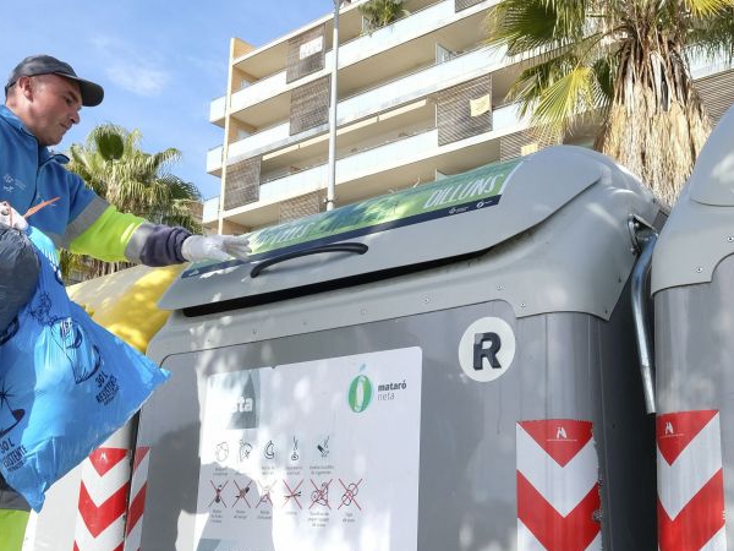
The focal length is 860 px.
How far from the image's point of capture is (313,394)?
2.82 m

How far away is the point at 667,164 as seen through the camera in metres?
9.60

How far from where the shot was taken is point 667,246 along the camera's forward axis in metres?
2.26

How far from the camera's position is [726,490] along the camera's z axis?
200 cm

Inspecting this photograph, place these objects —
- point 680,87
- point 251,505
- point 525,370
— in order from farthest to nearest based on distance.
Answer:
point 680,87 > point 251,505 > point 525,370

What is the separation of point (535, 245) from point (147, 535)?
5.82 ft

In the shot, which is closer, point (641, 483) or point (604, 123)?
point (641, 483)

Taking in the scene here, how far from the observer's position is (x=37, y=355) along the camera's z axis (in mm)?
2426

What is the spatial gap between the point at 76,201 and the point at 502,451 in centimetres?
207

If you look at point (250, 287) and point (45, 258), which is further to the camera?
point (250, 287)

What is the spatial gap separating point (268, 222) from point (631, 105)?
83.5 feet

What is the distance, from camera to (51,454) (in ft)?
7.66

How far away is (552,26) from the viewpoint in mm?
10373

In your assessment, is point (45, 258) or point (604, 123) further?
point (604, 123)

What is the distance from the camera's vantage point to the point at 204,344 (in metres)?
3.24

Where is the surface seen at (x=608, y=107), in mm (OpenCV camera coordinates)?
(2914, -2029, 10710)

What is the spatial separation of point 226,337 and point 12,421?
0.94m

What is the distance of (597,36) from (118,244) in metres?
8.22

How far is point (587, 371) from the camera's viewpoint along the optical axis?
7.52 ft

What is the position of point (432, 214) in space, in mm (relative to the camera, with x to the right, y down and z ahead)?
(207, -192, 2781)

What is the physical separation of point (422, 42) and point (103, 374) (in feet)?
94.7

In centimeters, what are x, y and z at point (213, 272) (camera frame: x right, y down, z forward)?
(-61, -1, 339)

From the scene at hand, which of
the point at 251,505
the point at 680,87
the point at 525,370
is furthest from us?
the point at 680,87
